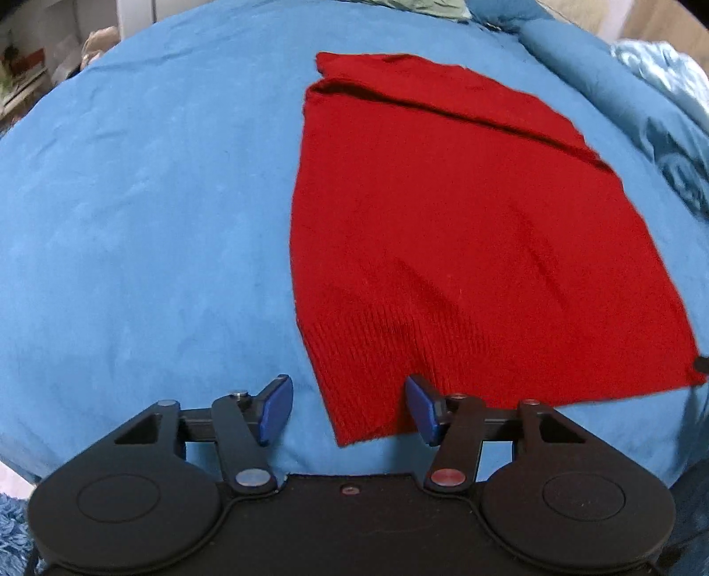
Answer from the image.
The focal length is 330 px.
> what's the real distance the surface at (488, 101) to the surface at (135, 166)
In centimetres, please.
About 42.3 centimeters.
> Guess how far the surface at (488, 101) is from the lens. In centimetres, please.
About 35.4 centimeters.
> Tell me how far it is between the surface at (417, 333) and the surface at (546, 266). In centimetres, please.
About 12.8 centimeters.
> When you look at this picture and think about how far things are from the camera, which would you say is nearer, the surface at (546, 266) or the surface at (165, 361)?
The surface at (165, 361).
> Compute the norm of the vector from the surface at (165, 361) to the surface at (475, 221). In centimetres, please.
About 21.7 centimeters.
> I'd like the distance from the camera to the surface at (135, 166). In centimetres, please.
About 20.4 centimeters.
> Find out if the surface at (475, 221) is farther than 55 centimeters from the camera
No.
